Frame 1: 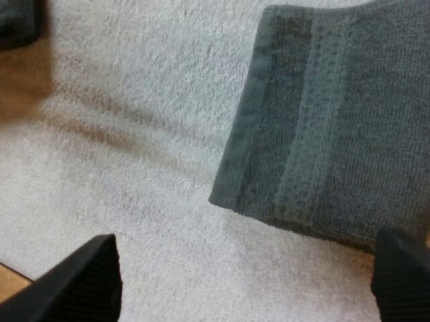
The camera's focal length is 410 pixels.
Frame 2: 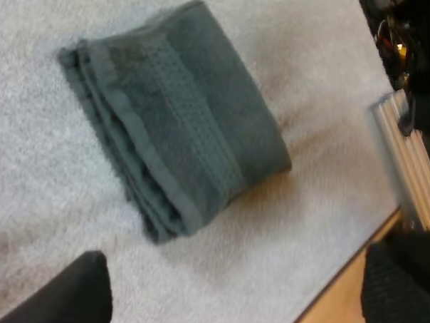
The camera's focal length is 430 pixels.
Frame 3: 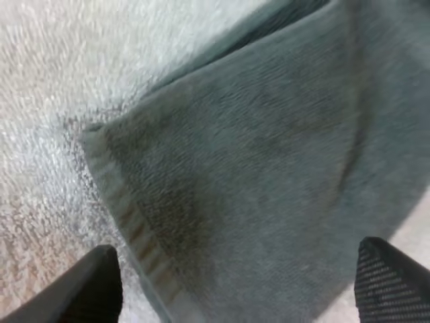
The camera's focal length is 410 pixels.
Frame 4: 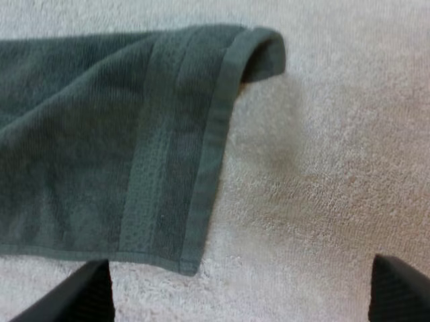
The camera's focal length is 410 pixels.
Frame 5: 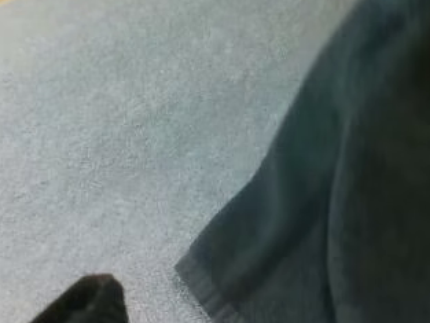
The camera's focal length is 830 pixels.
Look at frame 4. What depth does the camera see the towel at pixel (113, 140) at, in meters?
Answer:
0.331
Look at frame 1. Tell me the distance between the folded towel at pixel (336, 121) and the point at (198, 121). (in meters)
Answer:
0.114
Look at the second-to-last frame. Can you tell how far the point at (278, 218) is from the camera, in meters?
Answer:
0.335
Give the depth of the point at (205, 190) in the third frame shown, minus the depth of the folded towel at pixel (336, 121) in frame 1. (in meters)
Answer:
-0.050
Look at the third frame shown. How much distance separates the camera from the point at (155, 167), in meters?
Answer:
0.194
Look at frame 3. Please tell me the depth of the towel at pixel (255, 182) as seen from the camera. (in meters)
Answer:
0.215
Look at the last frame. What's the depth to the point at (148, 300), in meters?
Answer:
0.486
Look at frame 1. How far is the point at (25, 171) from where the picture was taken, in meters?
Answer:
0.403
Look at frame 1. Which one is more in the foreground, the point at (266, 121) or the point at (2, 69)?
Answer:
point at (266, 121)
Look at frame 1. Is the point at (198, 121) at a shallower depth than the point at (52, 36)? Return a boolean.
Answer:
true
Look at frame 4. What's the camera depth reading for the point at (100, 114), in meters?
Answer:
0.328
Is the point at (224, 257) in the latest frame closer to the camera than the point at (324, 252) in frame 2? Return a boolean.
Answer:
false
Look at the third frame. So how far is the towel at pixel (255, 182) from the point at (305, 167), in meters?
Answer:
0.031
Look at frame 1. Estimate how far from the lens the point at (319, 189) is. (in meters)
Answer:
0.251
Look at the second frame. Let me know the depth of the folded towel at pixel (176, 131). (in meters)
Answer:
0.301
